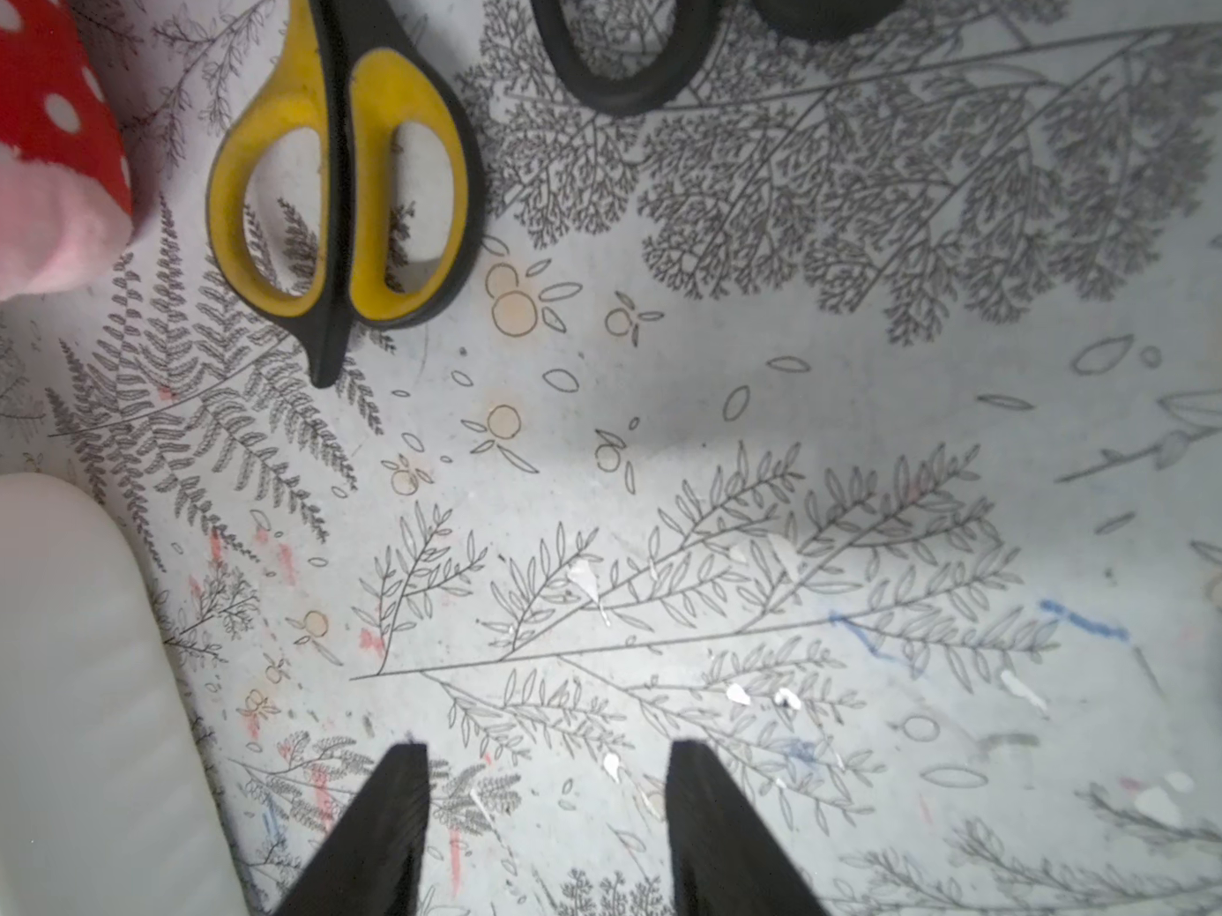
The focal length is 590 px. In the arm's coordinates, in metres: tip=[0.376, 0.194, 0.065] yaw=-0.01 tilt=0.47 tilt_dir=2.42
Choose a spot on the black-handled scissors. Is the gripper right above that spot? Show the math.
Black-handled scissors: at (815, 24)
Spot straight below the gripper: (627, 630)
Gap right in the picture ~ 0.033 m
Gap up in the picture ~ 0.114 m
Picture right, in the arm's axes = (cos(yaw), sin(yaw)) = (cos(-0.01), sin(-0.01)) = (1.000, -0.010)
Picture up, in the arm's axes = (-sin(yaw), cos(yaw)) = (0.010, 1.000)
Move = gap right * picture right + gap up * picture up = 0.033 * (1.000, -0.010) + 0.114 * (0.010, 1.000) = (0.034, 0.114) m
New position = tip + move = (0.376, 0.194) + (0.034, 0.114) = (0.410, 0.308) m
Distance to move = sqrt(0.034**2 + 0.114**2) = 0.119 m
Lined up (within 0.02 m)? 0.119 >= 0.02, so no
